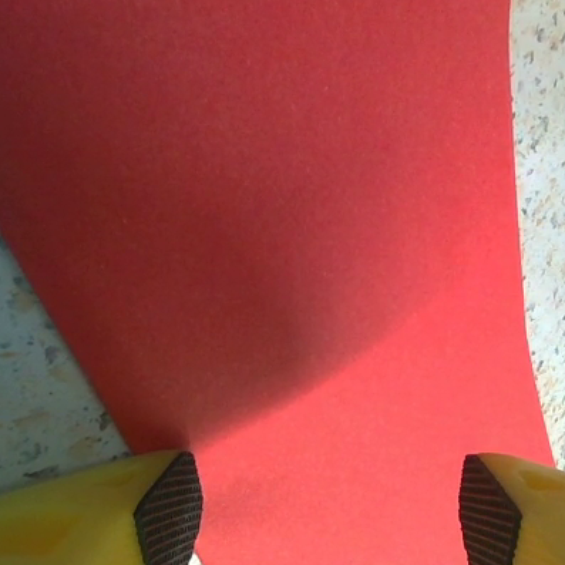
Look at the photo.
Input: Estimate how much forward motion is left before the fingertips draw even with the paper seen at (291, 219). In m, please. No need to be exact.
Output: 0.02m
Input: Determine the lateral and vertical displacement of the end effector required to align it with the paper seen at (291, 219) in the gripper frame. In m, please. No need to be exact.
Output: 0.01m to the left, 0.04m up
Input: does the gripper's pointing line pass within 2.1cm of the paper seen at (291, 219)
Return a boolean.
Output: False
